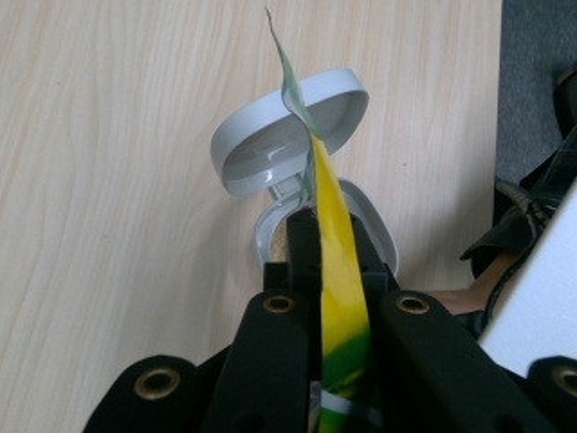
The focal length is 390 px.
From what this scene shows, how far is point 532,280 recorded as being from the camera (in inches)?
3.92

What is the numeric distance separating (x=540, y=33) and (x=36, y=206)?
1346mm

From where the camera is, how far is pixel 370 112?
1.140ft

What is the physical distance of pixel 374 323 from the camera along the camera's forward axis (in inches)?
2.98

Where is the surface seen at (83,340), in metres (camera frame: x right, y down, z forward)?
(-0.154, 0.093, 0.291)

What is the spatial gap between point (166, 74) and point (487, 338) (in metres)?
0.323

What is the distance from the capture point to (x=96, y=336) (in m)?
0.293

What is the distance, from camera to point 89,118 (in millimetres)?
324

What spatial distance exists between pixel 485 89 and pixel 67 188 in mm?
377

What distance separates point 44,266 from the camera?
0.299 meters

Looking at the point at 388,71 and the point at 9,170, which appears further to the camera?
the point at 388,71

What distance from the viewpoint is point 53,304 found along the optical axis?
0.294 metres

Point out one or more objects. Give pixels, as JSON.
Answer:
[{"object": "grey container", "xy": [374, 224]}]

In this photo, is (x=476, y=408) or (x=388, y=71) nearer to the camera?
(x=476, y=408)

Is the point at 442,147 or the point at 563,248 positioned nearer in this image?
the point at 563,248

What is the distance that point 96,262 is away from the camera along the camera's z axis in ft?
0.994

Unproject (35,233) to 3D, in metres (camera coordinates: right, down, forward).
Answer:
(-0.198, 0.013, 0.303)
